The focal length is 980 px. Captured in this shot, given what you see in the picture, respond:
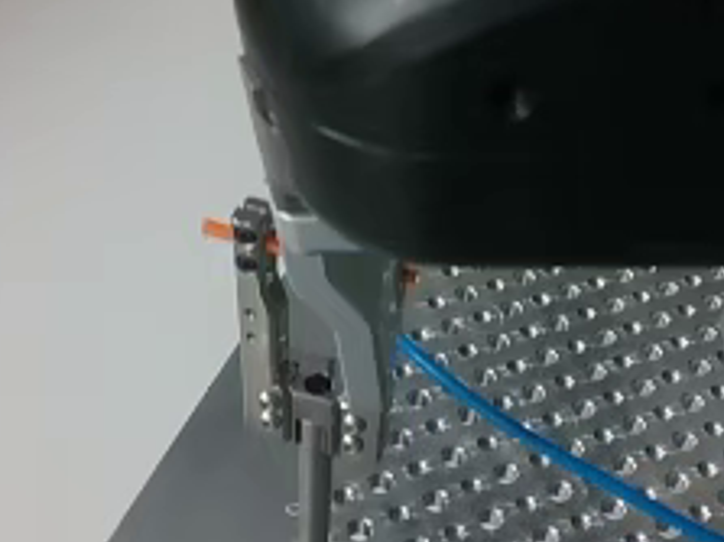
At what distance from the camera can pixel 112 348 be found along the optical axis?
1.418ft

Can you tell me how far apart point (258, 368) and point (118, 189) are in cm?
31.0

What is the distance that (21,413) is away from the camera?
40.8 cm

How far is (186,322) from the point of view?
17.44 inches

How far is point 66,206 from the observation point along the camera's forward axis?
1.615ft

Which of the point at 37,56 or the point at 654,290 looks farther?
the point at 37,56

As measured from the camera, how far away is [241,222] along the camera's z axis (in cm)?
18.5

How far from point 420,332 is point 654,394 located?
3.75 inches

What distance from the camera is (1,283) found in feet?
1.505

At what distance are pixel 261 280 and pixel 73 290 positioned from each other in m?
0.283

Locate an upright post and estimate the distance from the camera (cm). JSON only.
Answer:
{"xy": [313, 520], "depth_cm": 24.7}

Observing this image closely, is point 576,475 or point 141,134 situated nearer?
point 576,475

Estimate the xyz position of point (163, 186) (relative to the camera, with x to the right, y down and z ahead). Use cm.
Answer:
(-9.5, -4.0, 50.2)

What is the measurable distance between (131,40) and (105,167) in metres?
0.110

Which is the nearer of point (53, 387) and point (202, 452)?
point (202, 452)

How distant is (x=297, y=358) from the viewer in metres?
0.217

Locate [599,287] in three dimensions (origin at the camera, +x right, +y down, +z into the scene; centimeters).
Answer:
(10.1, 0.7, 41.3)

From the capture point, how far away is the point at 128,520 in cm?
32.9
